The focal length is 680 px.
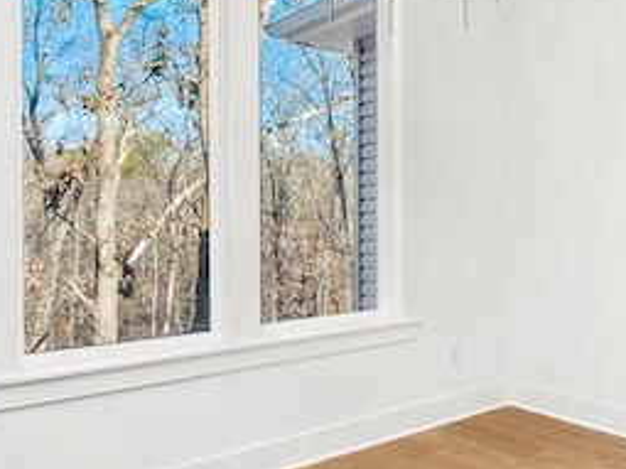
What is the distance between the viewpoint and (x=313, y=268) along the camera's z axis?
3.38m

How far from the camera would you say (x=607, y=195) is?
334 centimetres

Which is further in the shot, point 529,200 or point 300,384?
point 529,200

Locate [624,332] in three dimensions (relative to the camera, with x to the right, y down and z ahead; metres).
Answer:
(1.62, 0.51, 3.27)

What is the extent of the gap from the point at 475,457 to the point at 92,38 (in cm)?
245

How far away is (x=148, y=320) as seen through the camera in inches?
117

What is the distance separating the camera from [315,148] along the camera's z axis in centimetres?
339

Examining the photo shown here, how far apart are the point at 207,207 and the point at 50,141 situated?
64cm

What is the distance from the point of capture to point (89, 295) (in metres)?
2.85

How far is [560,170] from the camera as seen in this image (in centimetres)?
358

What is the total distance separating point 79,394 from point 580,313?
2.43 meters

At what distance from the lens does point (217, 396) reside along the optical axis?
2.96 metres

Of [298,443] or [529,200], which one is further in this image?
[529,200]

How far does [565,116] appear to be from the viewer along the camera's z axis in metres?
3.54

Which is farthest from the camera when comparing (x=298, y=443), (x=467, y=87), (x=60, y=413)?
(x=467, y=87)

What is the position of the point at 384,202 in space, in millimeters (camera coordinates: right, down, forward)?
(395, -167, 3517)

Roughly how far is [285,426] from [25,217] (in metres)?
1.37

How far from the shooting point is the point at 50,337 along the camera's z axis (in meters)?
2.79

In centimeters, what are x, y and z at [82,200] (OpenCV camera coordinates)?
(-86, -13, 284)

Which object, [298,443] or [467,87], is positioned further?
[467,87]

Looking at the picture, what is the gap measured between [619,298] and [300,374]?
1.67m

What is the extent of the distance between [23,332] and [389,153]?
71.1 inches

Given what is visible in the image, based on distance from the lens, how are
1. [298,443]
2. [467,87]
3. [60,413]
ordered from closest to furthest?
[60,413], [298,443], [467,87]
